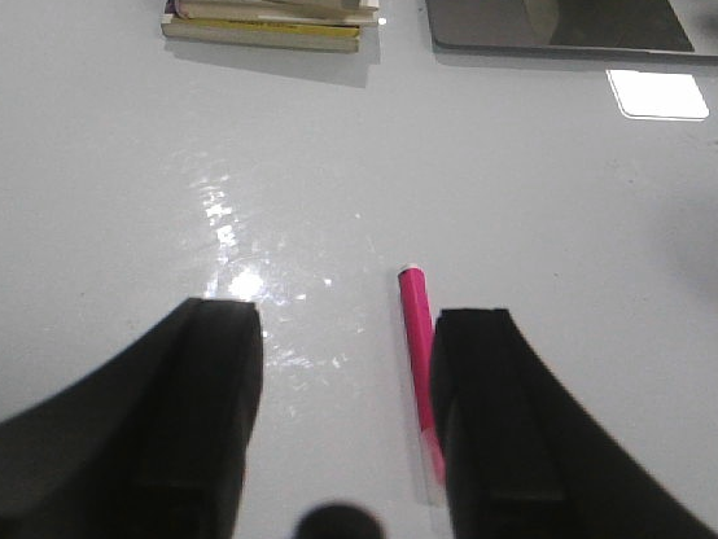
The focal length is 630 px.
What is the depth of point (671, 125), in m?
0.493
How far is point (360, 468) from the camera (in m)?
0.320
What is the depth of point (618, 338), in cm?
37.7
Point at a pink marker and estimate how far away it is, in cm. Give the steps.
Location: (416, 354)
Endpoints: (410, 267), (440, 485)
Size in pixels = √((440 - 410)² + (485 - 267)²) = 220 px
True size ≈ 11.7 cm
Depth = focal length · true size / size in pixels = 630 · 11.7 / 220 = 33.5 cm
